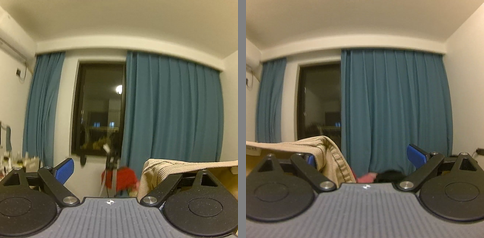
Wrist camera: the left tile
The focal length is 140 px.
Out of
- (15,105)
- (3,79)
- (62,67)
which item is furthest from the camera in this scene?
(62,67)

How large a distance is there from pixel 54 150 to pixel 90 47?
1.644 meters

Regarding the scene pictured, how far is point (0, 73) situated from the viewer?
1167 millimetres

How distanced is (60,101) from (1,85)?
0.974 m

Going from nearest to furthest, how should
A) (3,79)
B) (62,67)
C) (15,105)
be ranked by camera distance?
(3,79)
(15,105)
(62,67)

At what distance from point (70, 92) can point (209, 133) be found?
88.17 inches

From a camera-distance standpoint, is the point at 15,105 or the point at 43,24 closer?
the point at 43,24

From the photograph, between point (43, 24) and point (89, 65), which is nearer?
point (43, 24)

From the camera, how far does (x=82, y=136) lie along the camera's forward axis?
1965 mm

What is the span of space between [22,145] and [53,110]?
828 mm

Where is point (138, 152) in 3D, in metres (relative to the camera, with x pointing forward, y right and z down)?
(1.695, 0.257, 0.423)

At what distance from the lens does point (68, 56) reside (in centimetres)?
201.2

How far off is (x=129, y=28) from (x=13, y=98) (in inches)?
76.16

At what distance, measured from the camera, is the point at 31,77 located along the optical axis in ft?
6.379

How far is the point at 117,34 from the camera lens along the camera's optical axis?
1710mm

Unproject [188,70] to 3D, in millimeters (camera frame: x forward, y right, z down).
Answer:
(1827, 1086, -754)

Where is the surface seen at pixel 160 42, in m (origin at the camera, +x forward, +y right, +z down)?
(1.734, 0.637, -1.151)

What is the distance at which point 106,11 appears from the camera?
1252 millimetres

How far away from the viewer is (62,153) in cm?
187.5

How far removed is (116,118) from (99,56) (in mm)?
1010

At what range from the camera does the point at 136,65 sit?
72.77 inches

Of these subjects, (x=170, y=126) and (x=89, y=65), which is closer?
(x=170, y=126)

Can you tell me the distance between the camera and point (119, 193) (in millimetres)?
1493
